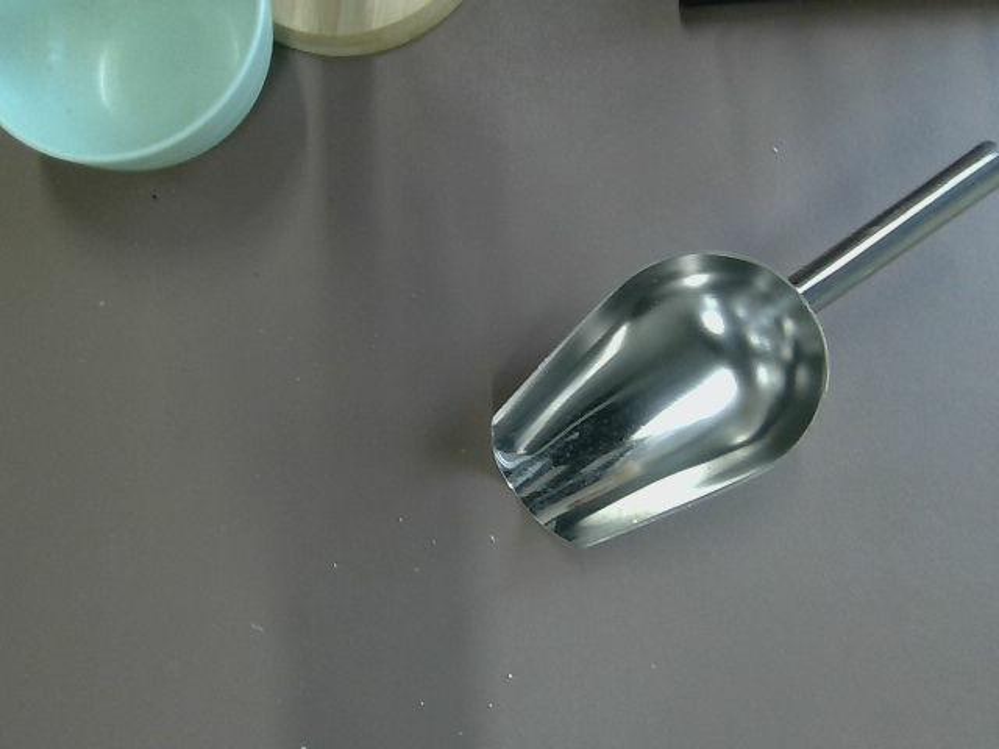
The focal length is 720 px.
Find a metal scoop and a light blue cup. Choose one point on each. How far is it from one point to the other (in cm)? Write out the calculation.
Metal scoop: at (689, 381), depth ≈ 31.0 cm
Light blue cup: at (113, 85), depth ≈ 35.2 cm
Difference across the image ≈ 30.7 cm
Depth difference = 35.2 − 31.0 = 4.2 cm
Straight-line distance = √(difference across the image² + depth difference²) = √(30.7² + 4.2²) = 31.0 cm
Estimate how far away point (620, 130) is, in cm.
34.4
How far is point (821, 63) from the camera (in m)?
0.340
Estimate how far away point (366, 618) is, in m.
0.336
